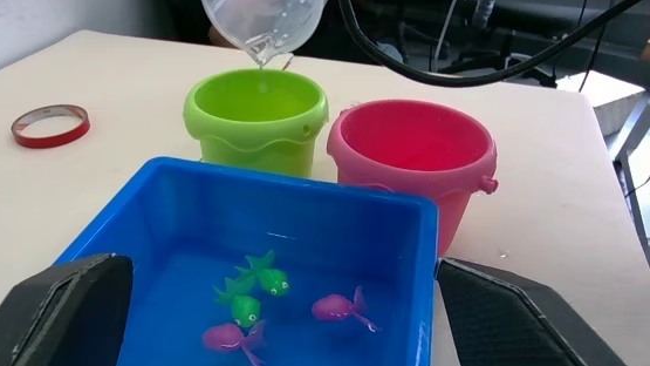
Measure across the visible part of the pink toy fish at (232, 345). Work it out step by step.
Real size ≈ 3.4 cm
Opposite edges: (204, 344), (260, 346)
Size in pixels = sqrt((260 - 204)^2 + (346 - 344)^2) = 56 px
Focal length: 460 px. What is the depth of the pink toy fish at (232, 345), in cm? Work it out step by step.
Depth = focal length * real size / size in pixels = 460 * 3.4 / 56 = 27.9 cm
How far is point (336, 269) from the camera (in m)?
0.317
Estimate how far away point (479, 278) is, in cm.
8.4
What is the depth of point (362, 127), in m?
0.363
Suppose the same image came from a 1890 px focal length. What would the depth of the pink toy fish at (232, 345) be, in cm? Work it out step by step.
Depth = focal length * real size / size in pixels = 1890 * 3.4 / 56 = 114.8 cm
